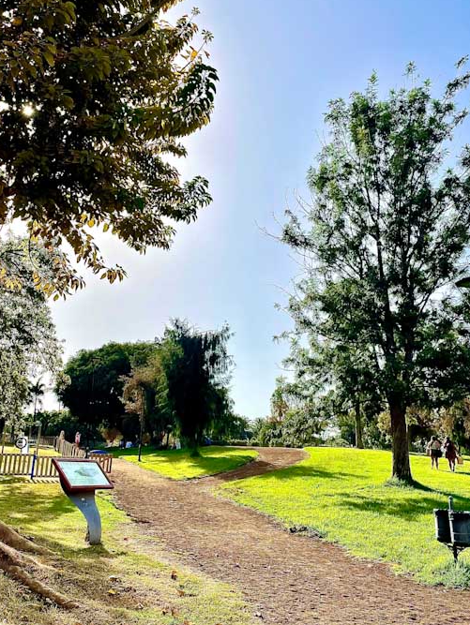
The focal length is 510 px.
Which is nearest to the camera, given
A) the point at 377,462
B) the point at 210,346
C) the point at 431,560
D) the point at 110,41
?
the point at 110,41

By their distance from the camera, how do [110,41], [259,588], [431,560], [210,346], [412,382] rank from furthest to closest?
1. [210,346]
2. [412,382]
3. [431,560]
4. [259,588]
5. [110,41]

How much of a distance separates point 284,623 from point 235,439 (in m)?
58.0

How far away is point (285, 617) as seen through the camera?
265 inches

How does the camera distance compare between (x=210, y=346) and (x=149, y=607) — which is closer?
(x=149, y=607)

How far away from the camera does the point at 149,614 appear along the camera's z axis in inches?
242

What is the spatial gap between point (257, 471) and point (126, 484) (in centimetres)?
785

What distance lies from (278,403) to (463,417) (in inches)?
936

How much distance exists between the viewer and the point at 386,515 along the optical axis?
15007mm

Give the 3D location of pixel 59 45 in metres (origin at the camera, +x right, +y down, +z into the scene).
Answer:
(-2.15, -3.29, 6.12)

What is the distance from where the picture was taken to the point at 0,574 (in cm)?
590

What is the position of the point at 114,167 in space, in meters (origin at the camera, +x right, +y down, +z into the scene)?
(-1.65, -2.00, 6.89)

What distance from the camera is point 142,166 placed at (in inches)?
335

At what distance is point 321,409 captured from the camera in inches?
805

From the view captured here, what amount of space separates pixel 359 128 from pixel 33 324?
1652cm

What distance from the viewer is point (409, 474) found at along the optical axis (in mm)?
20158

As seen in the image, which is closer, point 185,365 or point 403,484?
point 403,484

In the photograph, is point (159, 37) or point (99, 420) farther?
point (99, 420)

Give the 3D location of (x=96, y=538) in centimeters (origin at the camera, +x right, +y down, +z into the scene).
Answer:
(-257, 418, 956)

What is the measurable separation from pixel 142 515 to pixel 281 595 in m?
7.14

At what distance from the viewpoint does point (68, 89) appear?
610 cm

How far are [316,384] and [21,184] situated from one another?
16548mm

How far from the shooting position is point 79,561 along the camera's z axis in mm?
7920
